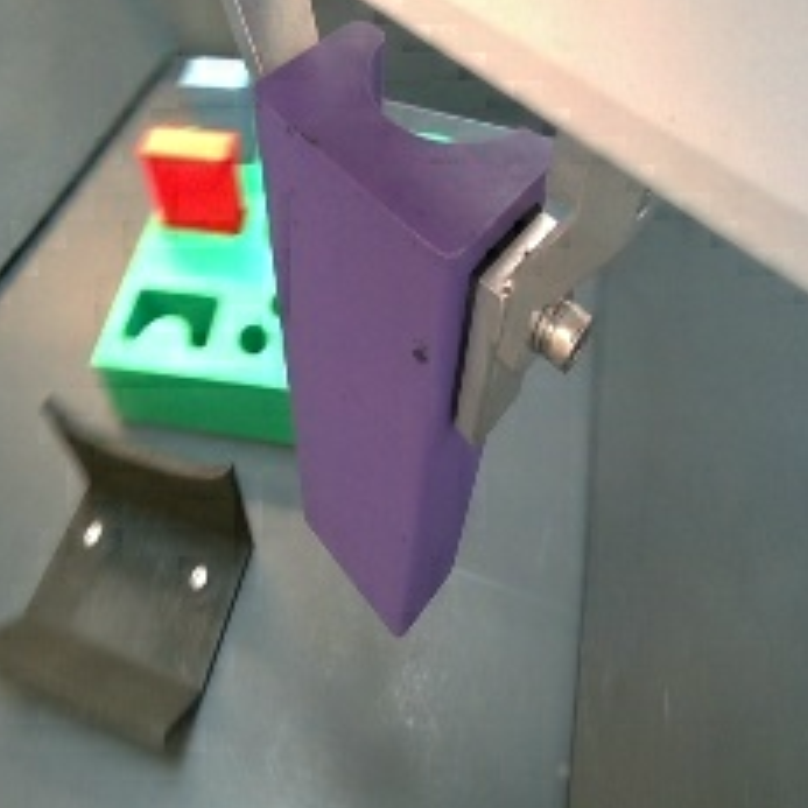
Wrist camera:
The block at (194,176) appears at a camera distance of 39.0 centimetres.
The width of the block at (194,176) is 6.6 centimetres.
